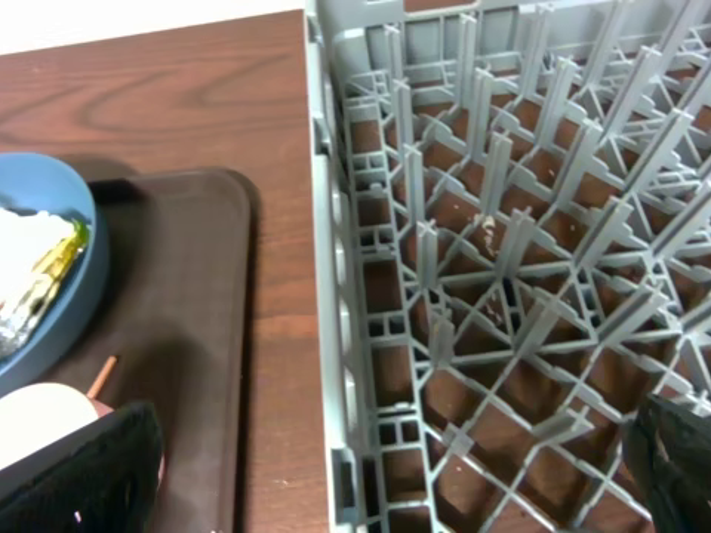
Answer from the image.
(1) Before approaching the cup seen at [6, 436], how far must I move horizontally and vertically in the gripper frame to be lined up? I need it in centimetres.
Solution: In the end effector's frame, pointing the fingers straight at the cup seen at [6, 436] calls for a shift of 18.6 cm to the left and 10.1 cm down.
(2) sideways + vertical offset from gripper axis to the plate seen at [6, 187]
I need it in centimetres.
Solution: To center the plate seen at [6, 187] on the tool axis, the gripper moves 29.9 cm to the left and 2.8 cm down.
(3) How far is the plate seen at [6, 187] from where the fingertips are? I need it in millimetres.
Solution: The plate seen at [6, 187] sits 418 mm from the gripper's fingertips.
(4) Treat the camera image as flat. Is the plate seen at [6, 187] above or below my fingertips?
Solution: The plate seen at [6, 187] appears above the fingertips in the camera image.
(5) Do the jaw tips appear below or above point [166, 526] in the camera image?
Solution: In the camera image, the jaw tips are above point [166, 526].
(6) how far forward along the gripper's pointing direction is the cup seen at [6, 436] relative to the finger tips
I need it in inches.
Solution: The approach depth from the fingertips to the cup seen at [6, 436] is about 4.1 in.
